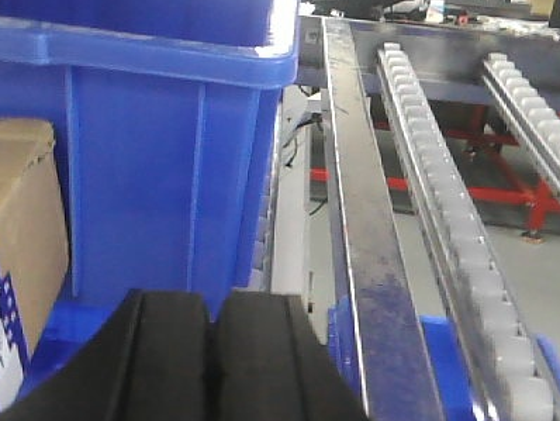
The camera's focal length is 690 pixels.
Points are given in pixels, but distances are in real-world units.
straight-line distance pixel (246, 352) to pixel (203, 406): 13mm.
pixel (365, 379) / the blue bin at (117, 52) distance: 206mm.
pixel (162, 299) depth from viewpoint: 112mm.
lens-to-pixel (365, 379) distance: 368mm.
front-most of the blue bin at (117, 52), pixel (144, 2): The blue bin at (117, 52).
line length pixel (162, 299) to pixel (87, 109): 241mm.
